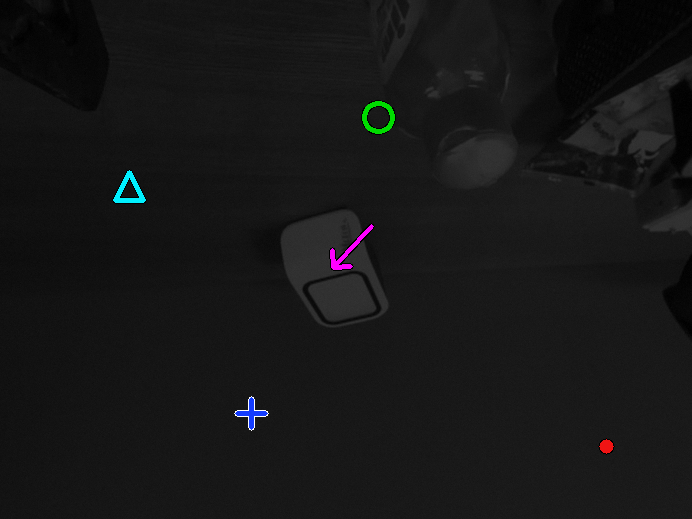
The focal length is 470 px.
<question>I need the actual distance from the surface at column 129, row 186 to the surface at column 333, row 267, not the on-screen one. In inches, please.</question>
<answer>8.2</answer>
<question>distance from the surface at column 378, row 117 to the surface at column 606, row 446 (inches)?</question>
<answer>21.1</answer>
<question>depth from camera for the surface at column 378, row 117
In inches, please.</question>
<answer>14.9</answer>
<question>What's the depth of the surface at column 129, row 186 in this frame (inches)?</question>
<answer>16.1</answer>
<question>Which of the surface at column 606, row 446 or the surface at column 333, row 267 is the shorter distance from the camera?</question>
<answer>surface at column 333, row 267</answer>
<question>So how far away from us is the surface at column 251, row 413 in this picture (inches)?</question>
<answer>21.5</answer>
